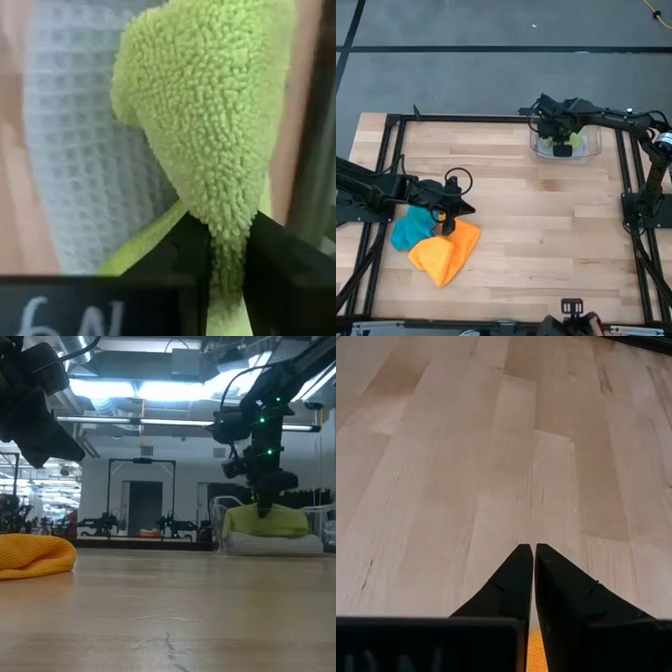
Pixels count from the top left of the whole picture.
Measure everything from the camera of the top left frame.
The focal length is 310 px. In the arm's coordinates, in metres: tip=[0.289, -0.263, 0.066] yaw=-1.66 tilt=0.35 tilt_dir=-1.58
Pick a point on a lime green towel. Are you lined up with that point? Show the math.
Lime green towel: pixel (209, 111)
Where the gripper would land: (160, 159)
Gap right in the image ~ -0.010 m (as if seen from straight overhead; perspective puts the point's pixel right of the landing spot)
Gap up in the image ~ 0.041 m
Image right, in the arm's axes = (cos(yaw), sin(yaw)) = (cos(-1.66), sin(-1.66)) = (-0.089, -0.996)
Image up, in the arm's axes = (-sin(yaw), cos(yaw)) = (0.996, -0.089)
Move = gap right * image right + gap up * image up = -0.010 * (-0.089, -0.996) + 0.041 * (0.996, -0.089) = (0.042, 0.006) m
Goal = tip + move = (0.289, -0.263) + (0.042, 0.006) = (0.331, -0.257) m
Distance to move = sqrt(0.042**2 + 0.006**2) = 0.042 m
Lined up (within 0.02 m)? 0.042 >= 0.02, so no
